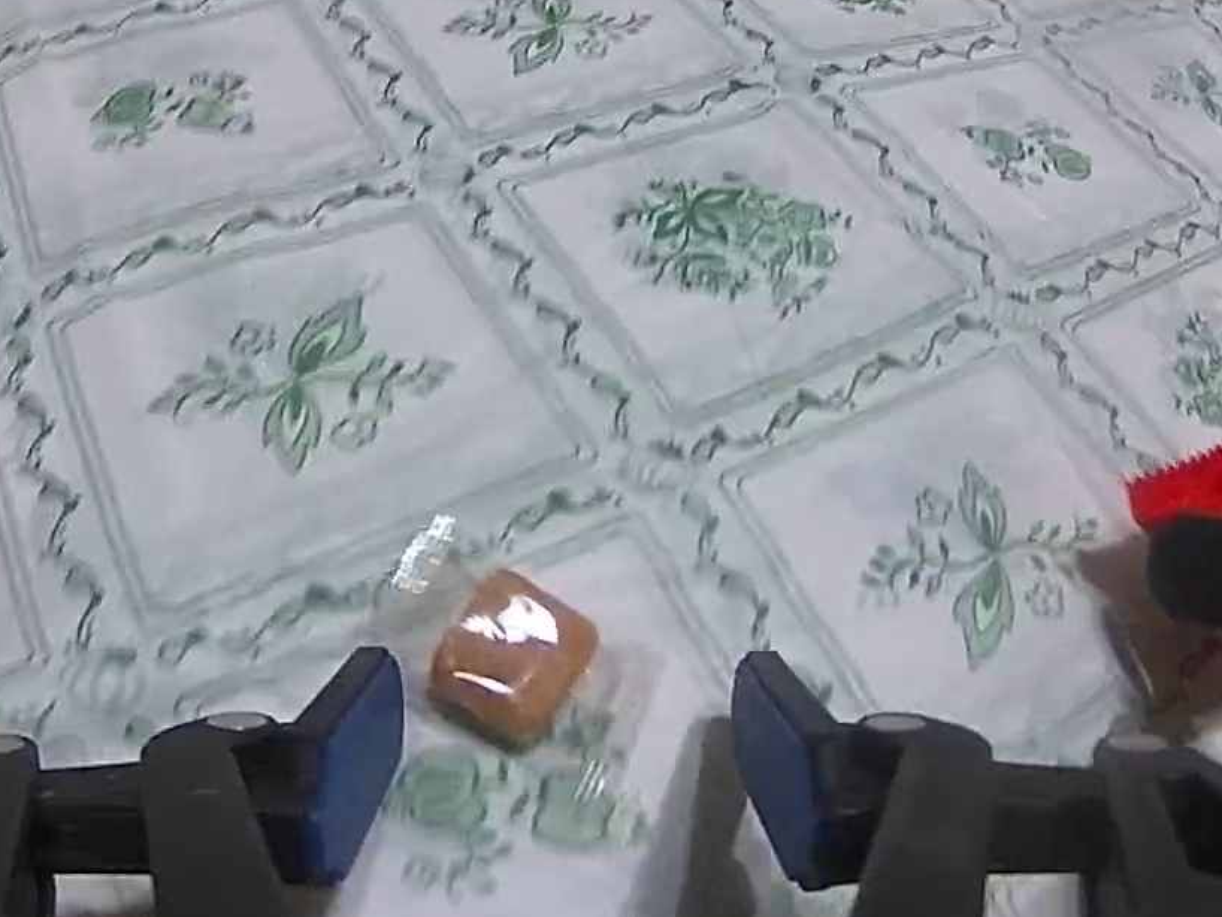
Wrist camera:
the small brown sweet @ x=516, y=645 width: 2 centimetres
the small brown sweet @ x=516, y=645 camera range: 16 centimetres
